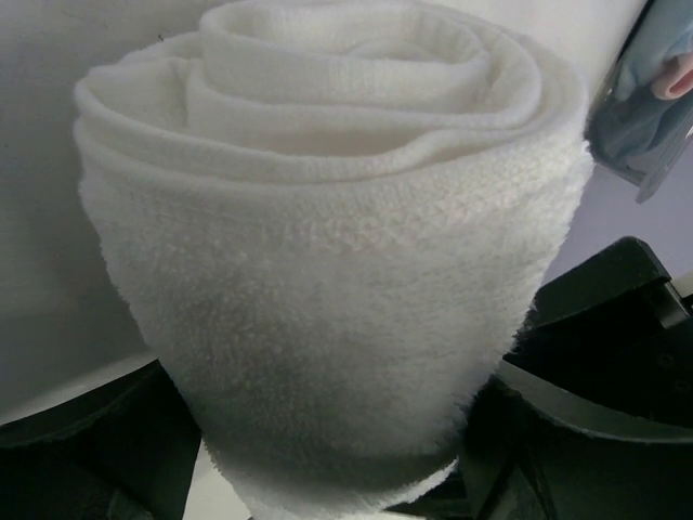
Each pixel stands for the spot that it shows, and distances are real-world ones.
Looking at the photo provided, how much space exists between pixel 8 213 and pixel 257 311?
69 mm

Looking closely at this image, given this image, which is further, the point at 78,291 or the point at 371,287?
the point at 78,291

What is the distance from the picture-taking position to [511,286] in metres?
0.07

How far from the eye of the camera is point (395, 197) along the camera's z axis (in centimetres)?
5.8

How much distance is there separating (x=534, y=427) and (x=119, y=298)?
115mm

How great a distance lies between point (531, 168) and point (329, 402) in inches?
2.07

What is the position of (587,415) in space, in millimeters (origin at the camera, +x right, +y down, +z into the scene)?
(41, 27, 73)

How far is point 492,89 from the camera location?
0.08m

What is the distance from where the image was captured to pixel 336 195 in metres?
0.06

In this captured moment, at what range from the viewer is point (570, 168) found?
0.07m

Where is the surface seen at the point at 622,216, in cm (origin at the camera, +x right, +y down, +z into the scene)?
(44.7, -7.9, 69.6)

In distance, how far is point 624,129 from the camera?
448 millimetres

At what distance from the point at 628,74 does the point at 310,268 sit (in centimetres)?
50.6

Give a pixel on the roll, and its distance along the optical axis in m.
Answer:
[325,249], 0.059 m

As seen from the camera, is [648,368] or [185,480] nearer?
[185,480]

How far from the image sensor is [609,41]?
0.37 meters

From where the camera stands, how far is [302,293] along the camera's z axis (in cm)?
6.3

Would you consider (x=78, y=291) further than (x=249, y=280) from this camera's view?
Yes
